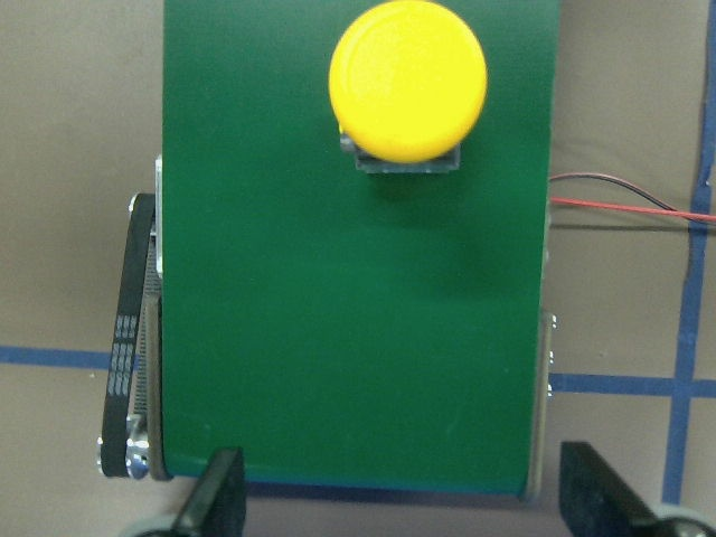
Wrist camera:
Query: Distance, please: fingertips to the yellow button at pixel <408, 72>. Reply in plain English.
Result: The straight-line distance between the gripper tips and the yellow button at pixel <408, 72> is 11.3 cm.
